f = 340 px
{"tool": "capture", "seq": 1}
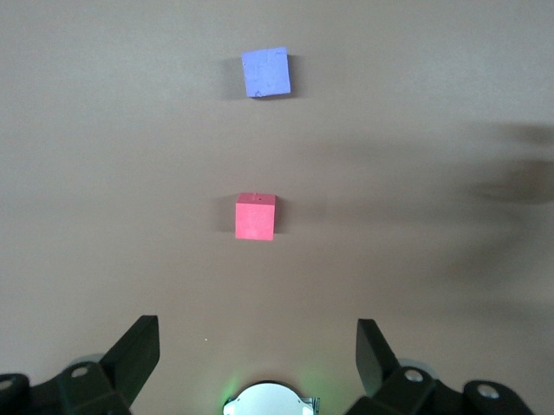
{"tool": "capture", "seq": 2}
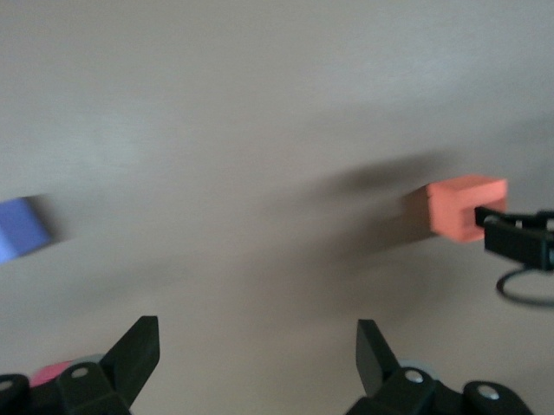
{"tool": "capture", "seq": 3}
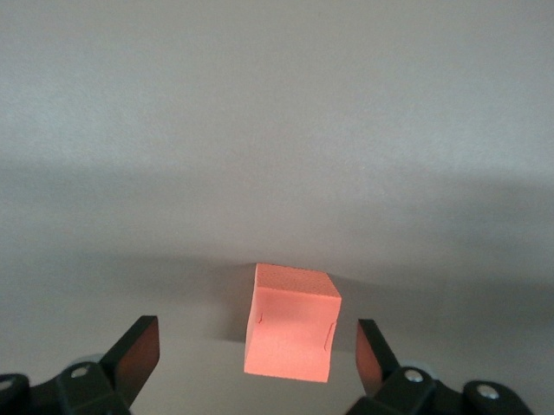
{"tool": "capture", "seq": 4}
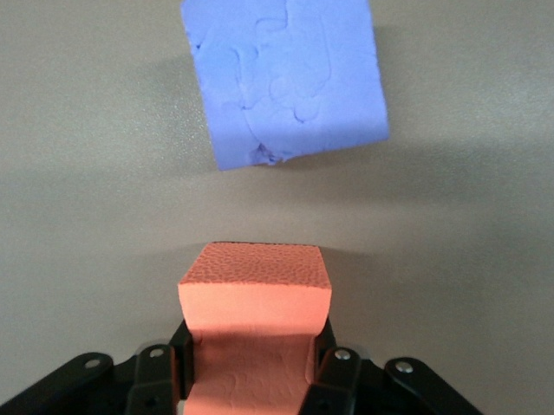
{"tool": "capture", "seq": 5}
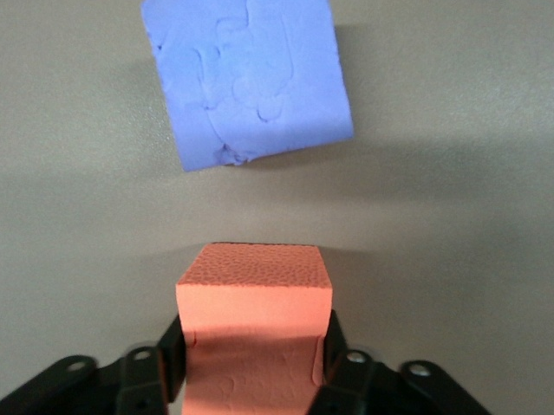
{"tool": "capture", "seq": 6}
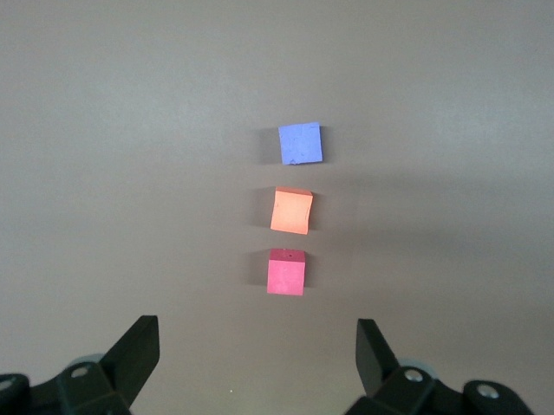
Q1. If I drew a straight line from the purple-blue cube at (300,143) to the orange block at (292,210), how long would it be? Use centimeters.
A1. Approximately 10.6 centimeters.

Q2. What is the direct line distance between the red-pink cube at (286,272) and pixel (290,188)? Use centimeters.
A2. They're about 14.3 centimeters apart.

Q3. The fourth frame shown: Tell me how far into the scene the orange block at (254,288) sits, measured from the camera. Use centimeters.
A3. Estimated at 12.9 centimeters.

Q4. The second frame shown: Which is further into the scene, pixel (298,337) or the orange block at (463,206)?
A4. Farther: pixel (298,337)

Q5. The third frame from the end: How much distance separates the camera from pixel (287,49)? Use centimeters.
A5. Roughly 11.1 centimeters from the viewpoint.

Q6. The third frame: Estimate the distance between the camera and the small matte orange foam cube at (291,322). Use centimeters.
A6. The small matte orange foam cube at (291,322) sits about 21.4 centimeters away.

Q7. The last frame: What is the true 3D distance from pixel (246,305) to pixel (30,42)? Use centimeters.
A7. roughly 57.6 centimeters

